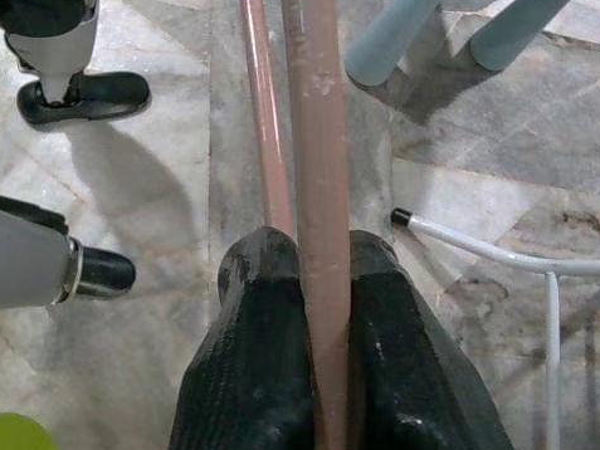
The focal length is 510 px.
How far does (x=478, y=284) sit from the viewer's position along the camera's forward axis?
0.877 m

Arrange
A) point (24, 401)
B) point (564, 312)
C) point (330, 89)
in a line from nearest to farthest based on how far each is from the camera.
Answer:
point (330, 89) < point (24, 401) < point (564, 312)

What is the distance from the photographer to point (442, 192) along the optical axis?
2.899 feet

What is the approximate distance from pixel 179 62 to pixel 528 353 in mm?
757

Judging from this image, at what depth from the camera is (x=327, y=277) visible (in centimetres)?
6.7

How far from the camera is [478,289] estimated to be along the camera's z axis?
2.875ft

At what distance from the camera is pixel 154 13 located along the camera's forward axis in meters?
0.798

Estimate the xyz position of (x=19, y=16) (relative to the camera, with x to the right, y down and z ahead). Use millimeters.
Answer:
(-235, -174, 408)

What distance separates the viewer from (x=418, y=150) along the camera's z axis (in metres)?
0.884

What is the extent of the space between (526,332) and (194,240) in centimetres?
58.1

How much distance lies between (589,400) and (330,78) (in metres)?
1.010

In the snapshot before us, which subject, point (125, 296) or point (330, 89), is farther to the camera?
point (125, 296)

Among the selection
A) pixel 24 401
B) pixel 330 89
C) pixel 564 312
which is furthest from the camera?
pixel 564 312

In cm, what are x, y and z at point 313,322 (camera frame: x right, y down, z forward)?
(0.2, 1.3, 6.7)

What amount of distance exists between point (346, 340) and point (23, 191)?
2.558ft

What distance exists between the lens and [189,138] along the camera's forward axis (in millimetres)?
786

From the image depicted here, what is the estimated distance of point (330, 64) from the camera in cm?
6.6

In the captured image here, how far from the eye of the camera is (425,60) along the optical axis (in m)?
0.908

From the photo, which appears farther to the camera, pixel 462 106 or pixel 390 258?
pixel 462 106

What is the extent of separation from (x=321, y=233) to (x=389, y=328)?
1.5 cm

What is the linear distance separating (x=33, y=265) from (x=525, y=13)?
0.786m

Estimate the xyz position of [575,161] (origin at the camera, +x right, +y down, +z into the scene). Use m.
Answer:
(0.502, -0.116, 0.951)

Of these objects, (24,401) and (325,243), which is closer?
(325,243)
